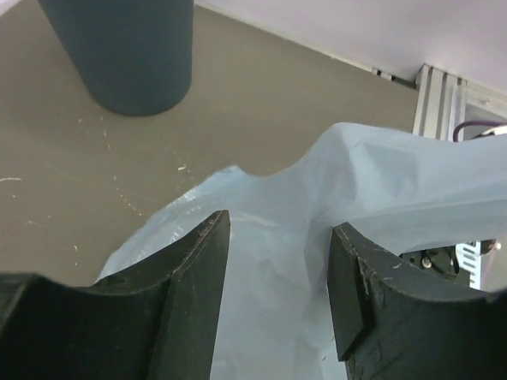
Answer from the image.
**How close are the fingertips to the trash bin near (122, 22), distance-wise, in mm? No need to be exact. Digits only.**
306

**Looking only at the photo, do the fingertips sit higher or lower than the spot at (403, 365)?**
higher

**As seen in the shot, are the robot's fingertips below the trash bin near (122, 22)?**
yes

